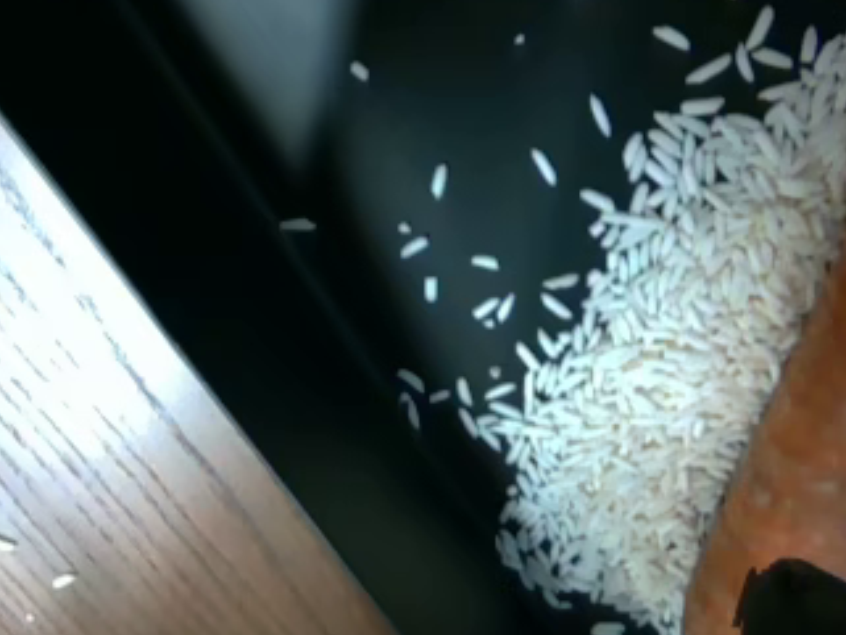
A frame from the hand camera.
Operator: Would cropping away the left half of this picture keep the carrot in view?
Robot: yes
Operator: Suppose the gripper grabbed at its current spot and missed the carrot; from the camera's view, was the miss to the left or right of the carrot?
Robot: left
